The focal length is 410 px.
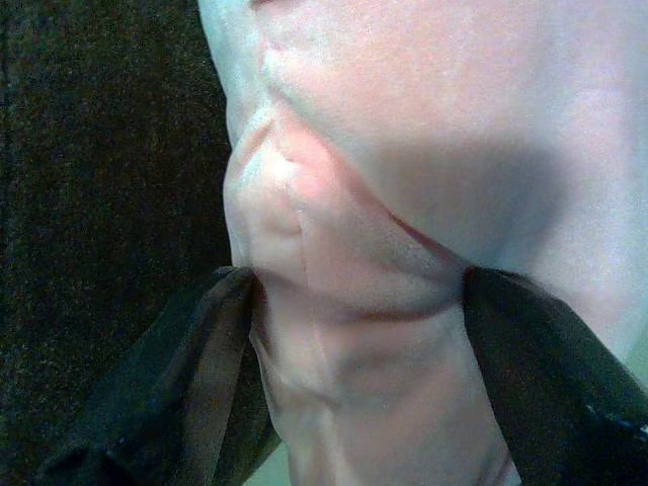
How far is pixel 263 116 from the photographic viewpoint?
95 millimetres

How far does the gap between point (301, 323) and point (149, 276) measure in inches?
1.75

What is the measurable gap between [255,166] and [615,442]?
8.2 cm

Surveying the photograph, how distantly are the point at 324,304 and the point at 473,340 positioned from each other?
0.035m

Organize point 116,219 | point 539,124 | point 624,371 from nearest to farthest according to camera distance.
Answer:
point 624,371, point 539,124, point 116,219

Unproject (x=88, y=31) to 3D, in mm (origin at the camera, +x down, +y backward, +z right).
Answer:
(-55, -107, -62)

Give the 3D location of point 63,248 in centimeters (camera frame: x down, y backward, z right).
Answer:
(0.1, -10.0, -6.4)

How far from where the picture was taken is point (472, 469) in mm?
97

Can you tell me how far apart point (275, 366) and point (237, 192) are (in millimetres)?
44

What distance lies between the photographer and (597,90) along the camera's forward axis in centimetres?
8.6

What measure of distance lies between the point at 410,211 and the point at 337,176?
17mm

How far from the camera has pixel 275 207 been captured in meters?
0.093

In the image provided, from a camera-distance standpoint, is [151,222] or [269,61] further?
[151,222]

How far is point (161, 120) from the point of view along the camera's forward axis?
11.5cm

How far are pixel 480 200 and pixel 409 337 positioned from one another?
34 millimetres

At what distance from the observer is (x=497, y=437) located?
9.7 cm

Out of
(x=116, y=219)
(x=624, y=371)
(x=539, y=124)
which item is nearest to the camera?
(x=624, y=371)

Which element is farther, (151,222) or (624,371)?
(151,222)

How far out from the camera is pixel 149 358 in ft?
0.217

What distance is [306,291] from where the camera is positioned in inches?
3.74

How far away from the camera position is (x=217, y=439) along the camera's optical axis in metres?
0.078

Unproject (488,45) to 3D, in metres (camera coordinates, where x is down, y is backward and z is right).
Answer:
(-0.038, -0.078, 0.030)

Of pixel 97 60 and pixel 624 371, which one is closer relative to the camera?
pixel 624 371
